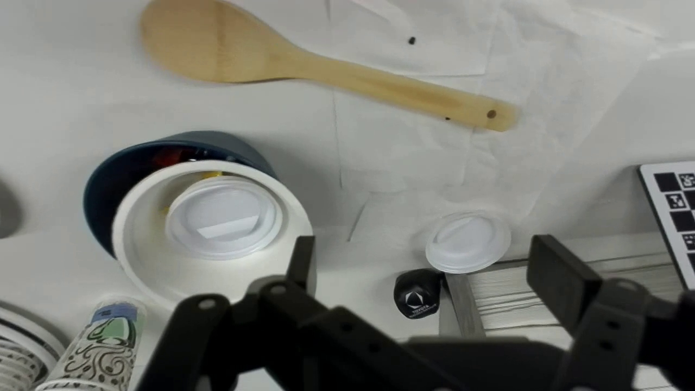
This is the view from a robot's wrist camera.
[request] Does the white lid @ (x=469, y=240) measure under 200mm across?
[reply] Yes.
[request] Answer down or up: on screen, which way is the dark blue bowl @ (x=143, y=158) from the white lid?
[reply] Up.
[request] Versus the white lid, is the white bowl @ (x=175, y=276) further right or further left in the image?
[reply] Left.
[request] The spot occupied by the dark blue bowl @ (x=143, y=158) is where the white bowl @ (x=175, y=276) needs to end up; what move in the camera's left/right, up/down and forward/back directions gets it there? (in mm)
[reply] Left: 10mm / up: 101mm / back: 35mm.
